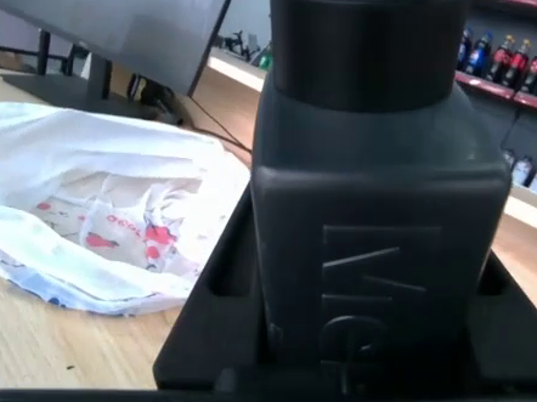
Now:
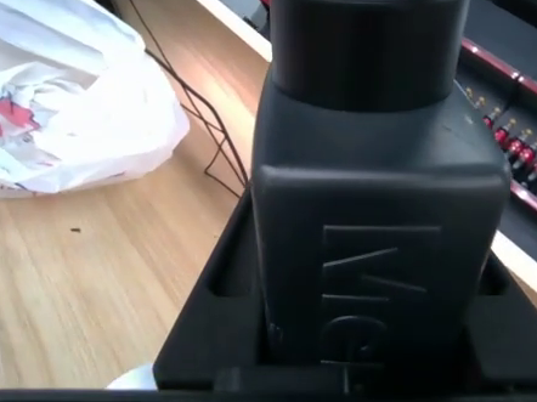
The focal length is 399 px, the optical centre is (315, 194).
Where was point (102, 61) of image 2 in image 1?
[193, 164]
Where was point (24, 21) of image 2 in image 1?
[137, 158]
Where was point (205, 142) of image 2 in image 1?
hidden
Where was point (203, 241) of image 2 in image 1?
hidden
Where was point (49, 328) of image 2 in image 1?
hidden
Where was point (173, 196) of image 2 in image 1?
hidden
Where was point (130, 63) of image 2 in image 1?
[219, 166]
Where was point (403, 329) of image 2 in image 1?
on the gripper
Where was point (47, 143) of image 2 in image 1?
[188, 250]
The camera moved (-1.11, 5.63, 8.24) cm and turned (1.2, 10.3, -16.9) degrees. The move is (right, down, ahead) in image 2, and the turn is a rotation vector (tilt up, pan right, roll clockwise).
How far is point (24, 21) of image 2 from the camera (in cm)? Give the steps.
Same point in image 1: (137, 158)
Lens distortion: small
Corrected for the turn = (137, 158) rotated by (-1.2, -10.3, 16.9) degrees = (64, 97)
Disparity in y = 97 − 21 = 76 px
Pixels from centre = 97 − 194 = -97 px
Depth = (focal length × move down − pixels from centre × move ahead) ÷ disparity = (399 × 5.63 − (-97) × 8.24) ÷ 76 = (2246.37 − (-799.28)) ÷ 76 = 3045.65 ÷ 76 = 40.1 cm
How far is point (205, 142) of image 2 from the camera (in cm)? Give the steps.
Same point in image 1: hidden, so can't triangulate
Depth by eye ≈ 59.0 cm
